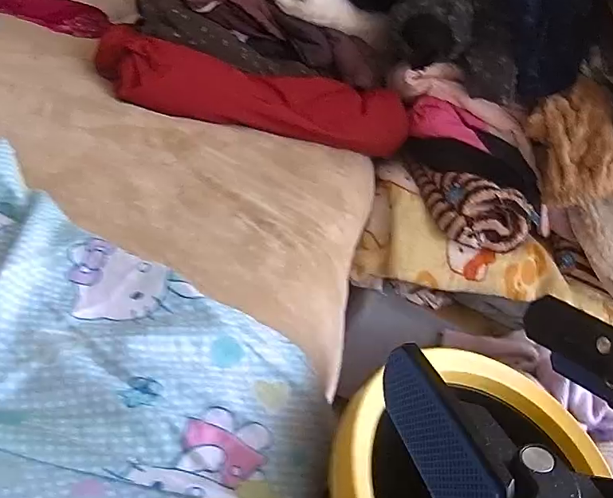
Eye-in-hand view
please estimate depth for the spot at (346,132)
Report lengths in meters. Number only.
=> 0.781
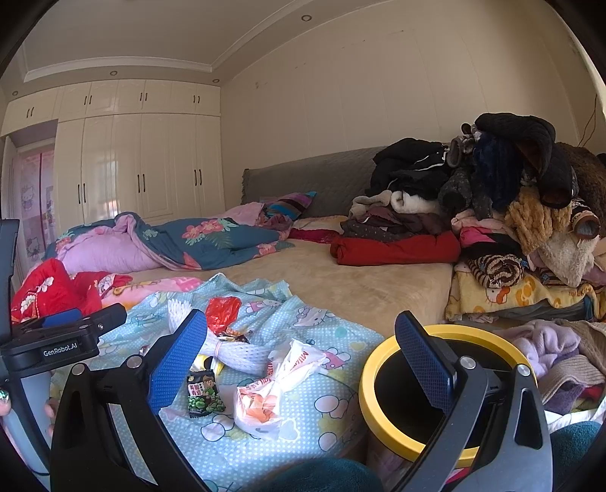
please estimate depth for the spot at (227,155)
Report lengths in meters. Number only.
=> 2.949
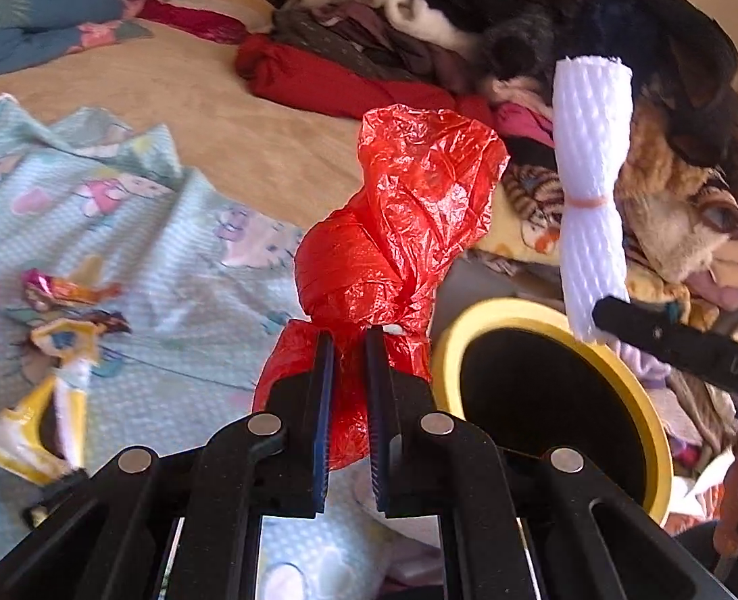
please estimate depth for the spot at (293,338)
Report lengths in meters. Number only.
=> 0.125
